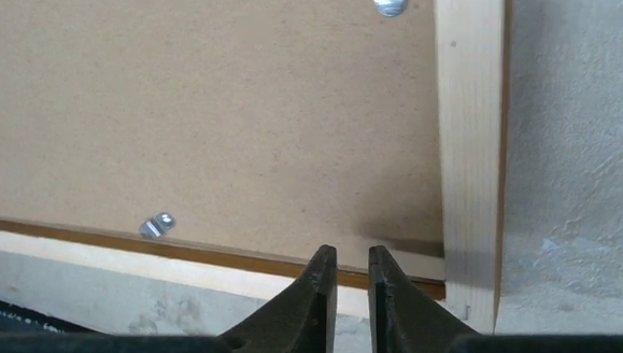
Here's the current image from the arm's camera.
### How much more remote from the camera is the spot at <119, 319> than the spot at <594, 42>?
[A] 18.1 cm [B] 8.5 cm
A

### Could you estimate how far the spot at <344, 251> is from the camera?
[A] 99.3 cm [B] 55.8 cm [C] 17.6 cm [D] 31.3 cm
C

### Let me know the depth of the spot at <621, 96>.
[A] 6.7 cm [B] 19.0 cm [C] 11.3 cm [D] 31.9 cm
C

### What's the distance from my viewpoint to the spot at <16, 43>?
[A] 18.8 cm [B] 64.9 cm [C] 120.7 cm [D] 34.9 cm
A

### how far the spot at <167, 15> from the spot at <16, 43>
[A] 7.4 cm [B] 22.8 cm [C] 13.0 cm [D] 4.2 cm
A

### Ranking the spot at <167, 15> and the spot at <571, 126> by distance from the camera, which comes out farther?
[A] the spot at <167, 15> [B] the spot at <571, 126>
A

